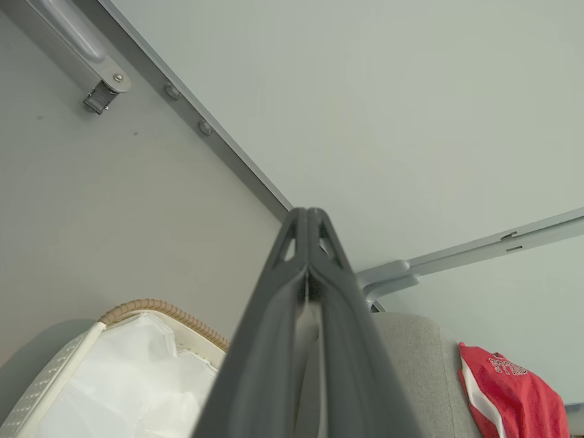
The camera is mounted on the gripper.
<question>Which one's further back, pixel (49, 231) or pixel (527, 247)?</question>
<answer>Pixel (527, 247)</answer>
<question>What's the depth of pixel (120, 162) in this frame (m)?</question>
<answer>0.621 m</answer>
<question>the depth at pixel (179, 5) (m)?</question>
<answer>0.610 m</answer>
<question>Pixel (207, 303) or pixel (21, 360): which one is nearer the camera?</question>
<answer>Pixel (21, 360)</answer>
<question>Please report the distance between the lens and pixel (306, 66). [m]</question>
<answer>0.639 m</answer>
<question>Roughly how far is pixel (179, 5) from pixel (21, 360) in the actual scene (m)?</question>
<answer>0.626 m</answer>
